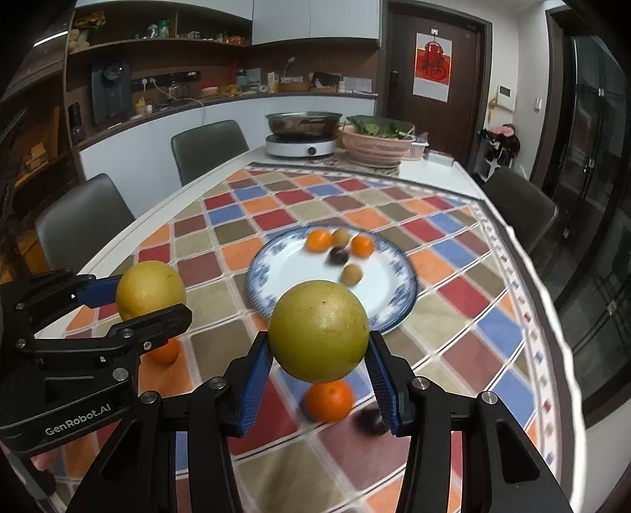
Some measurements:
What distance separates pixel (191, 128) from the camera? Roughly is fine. ~1006 mm
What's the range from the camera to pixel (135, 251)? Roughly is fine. ~354 mm
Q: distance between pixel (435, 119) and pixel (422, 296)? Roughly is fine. ~2200 mm
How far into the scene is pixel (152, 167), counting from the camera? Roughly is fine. ~864 mm
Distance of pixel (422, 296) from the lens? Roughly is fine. ~293 mm
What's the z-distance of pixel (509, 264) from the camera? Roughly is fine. ~353 mm
